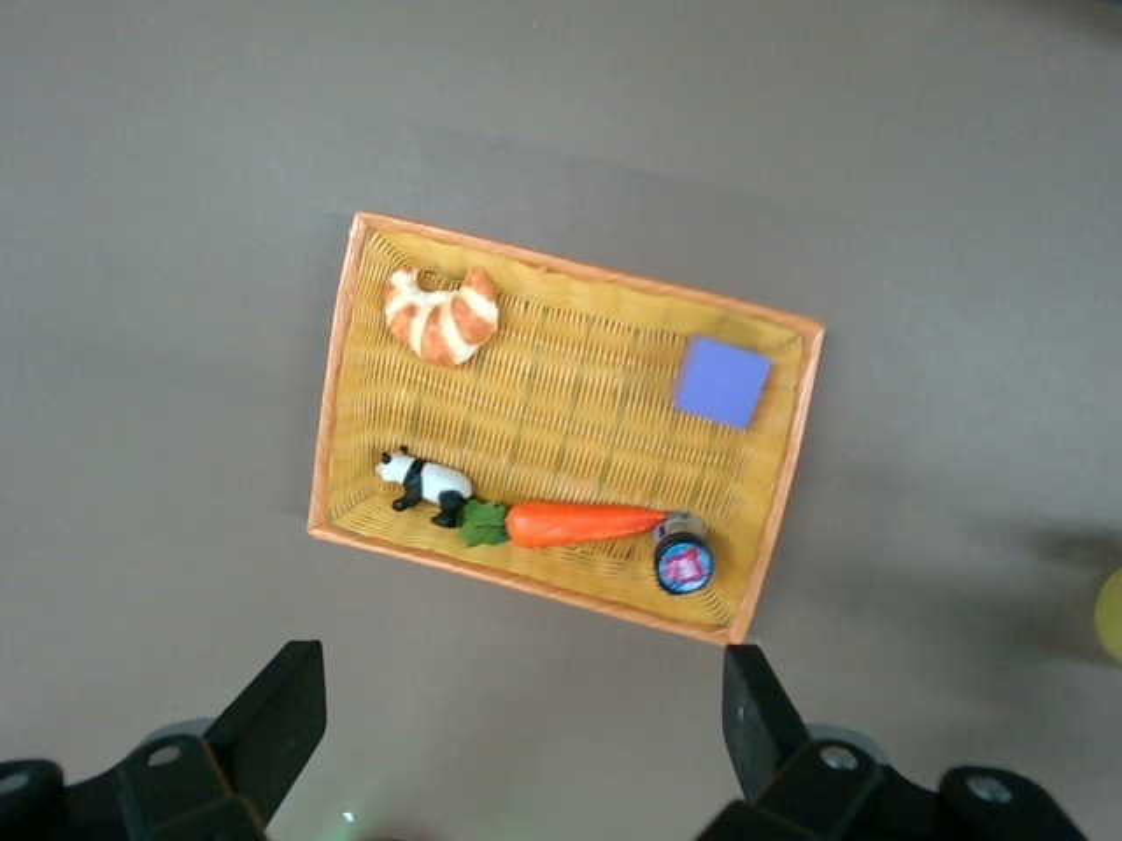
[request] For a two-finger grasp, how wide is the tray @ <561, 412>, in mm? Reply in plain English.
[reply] I'd put it at 276 mm.
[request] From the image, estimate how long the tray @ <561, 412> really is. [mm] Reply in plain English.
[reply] Somewhere around 398 mm.
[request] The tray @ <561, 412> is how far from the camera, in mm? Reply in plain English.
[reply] It's 623 mm away.
